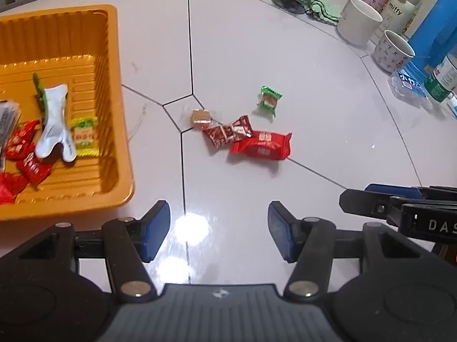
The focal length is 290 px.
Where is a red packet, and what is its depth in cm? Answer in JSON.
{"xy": [265, 144], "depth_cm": 31.0}
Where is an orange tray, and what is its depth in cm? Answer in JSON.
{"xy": [66, 45], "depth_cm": 33.3}
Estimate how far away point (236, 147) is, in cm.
31.7
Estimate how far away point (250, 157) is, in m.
0.334
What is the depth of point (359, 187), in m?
0.350
